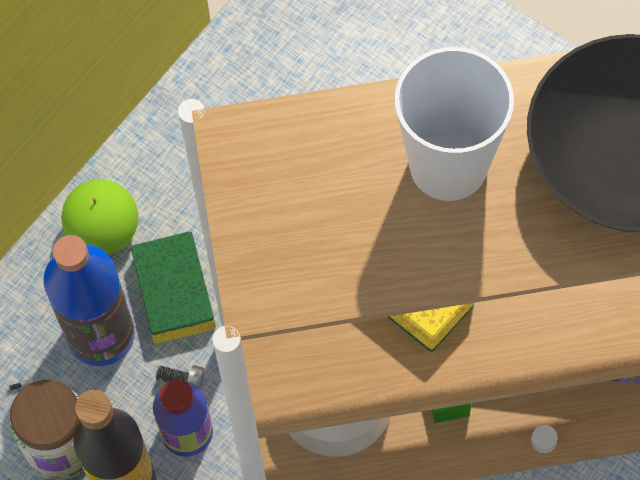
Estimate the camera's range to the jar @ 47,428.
approximately 5.7 feet
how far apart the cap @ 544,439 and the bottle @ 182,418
approximately 1.1 feet
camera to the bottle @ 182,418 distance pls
approximately 5.8 feet
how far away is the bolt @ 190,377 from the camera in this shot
approximately 6.0 feet
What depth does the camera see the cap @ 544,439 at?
approximately 6.0 feet
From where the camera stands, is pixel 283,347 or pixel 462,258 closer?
pixel 462,258
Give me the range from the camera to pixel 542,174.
approximately 4.5 feet
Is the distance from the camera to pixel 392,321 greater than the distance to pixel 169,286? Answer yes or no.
no
